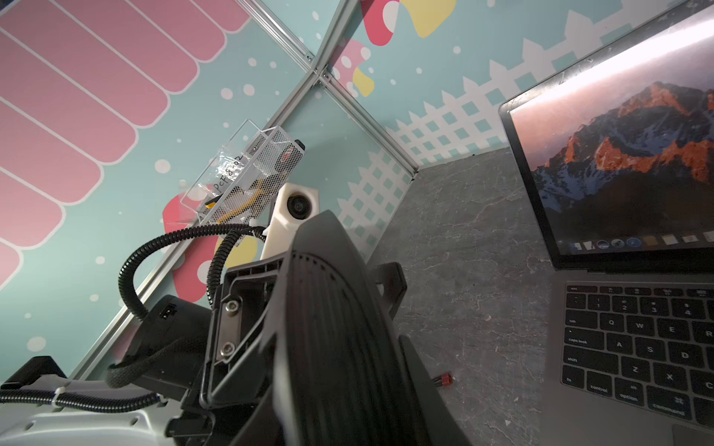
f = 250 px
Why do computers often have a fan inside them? A fan moves air through the computer to keep its parts from overheating.
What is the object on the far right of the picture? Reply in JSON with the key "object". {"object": "laptop"}
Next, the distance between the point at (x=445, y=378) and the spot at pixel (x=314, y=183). 0.552 meters
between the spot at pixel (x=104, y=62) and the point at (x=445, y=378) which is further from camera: the spot at pixel (x=104, y=62)
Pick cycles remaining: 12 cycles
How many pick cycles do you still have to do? 12 cycles
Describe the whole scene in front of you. A dark gripper reaches over a grey marbled surface, with an open laptop to the right. Behind it are a metal frame, a white wire basket and colourful panels with pink shapes, white dots and a picket fence pattern. Black ribbed cables and parts of robotic equipment are on the left.
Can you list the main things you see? Laptop, wire basket, metal frame, camera, black cables, grey surface, patterned wall panels
